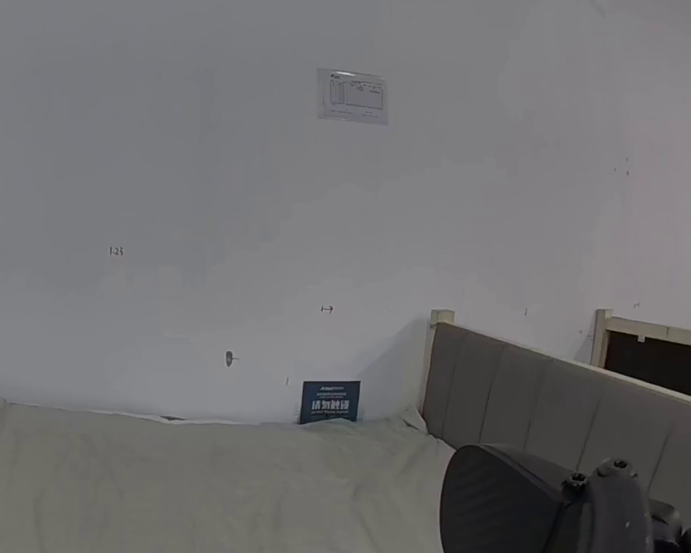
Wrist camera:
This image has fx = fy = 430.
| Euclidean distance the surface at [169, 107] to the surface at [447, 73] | 0.91 m |
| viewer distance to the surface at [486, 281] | 1.41 m |
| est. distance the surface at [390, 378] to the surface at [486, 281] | 0.45 m |
